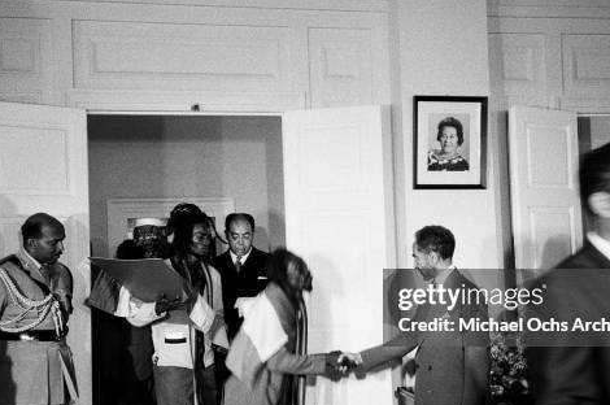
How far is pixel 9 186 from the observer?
16.8 ft

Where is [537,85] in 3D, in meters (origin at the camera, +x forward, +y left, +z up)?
(6.02, -1.60, 0.81)

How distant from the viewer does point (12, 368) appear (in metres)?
4.38

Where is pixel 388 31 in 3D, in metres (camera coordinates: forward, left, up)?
(5.82, -0.55, 1.13)

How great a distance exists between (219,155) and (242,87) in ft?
10.9

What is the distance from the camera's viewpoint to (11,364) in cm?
438

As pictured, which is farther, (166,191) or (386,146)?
(166,191)

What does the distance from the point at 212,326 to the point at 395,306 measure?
3.89 ft

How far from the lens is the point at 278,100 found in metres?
5.69

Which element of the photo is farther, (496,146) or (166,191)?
(166,191)

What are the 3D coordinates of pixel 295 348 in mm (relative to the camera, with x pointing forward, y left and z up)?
(4191, 47, -701)

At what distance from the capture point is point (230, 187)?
888 centimetres

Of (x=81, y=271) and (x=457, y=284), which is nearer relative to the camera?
(x=457, y=284)

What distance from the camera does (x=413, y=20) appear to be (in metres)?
5.64

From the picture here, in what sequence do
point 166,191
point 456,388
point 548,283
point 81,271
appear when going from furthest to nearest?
point 166,191
point 81,271
point 456,388
point 548,283

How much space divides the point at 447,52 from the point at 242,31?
4.34 feet

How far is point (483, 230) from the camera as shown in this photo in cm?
554

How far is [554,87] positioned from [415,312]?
7.44 ft

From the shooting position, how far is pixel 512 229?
5851 mm

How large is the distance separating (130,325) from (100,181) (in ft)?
12.1

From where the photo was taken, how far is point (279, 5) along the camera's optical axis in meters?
5.71

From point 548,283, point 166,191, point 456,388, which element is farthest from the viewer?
point 166,191

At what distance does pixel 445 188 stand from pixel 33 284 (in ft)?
8.42
